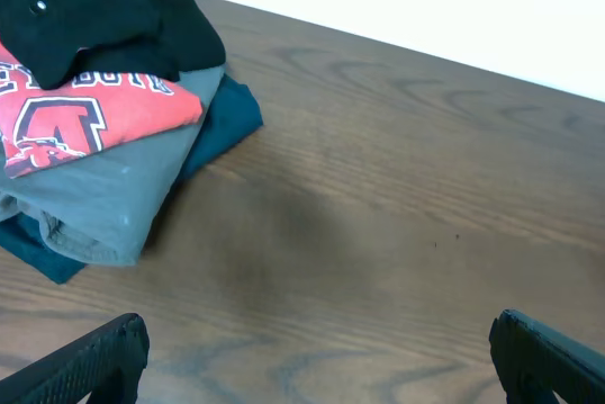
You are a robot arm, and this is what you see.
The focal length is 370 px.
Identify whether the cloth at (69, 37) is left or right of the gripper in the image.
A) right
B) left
B)
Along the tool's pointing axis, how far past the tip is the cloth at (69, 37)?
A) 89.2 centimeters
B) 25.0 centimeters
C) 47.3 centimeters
B)
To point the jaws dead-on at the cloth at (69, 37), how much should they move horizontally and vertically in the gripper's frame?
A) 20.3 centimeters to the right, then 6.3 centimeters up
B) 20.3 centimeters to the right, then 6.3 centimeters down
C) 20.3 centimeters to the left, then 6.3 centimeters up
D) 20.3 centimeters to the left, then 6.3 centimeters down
C)
